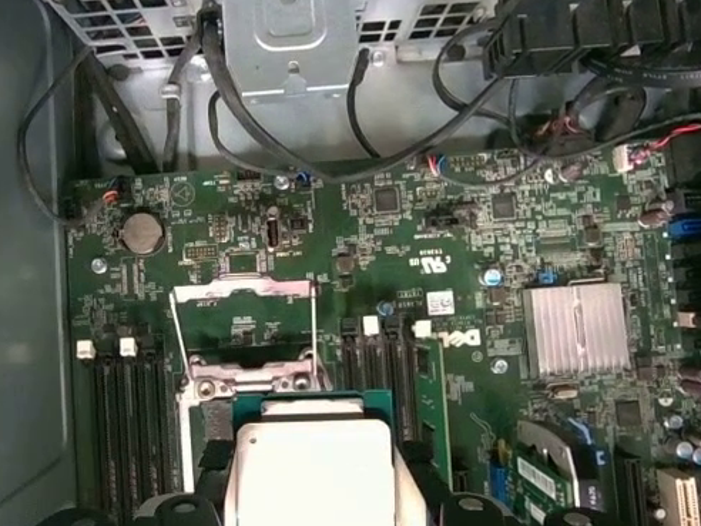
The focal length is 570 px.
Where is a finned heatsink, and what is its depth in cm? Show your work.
Location: (576, 327)
Opposite edges: (527, 334), (625, 326)
Apparent span = sqrt((625 - 527)^2 + (334 - 326)^2) = 98 px
Physical span: about 4.6 cm
Distance from the camera = focal length * physical span / apparent span = 570 * 4.6 / 98 = 26.8 cm
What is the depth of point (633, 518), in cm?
26.5
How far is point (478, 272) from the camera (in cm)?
28.1
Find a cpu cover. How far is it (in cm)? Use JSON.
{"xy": [247, 287], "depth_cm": 28.1}
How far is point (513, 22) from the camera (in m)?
0.213
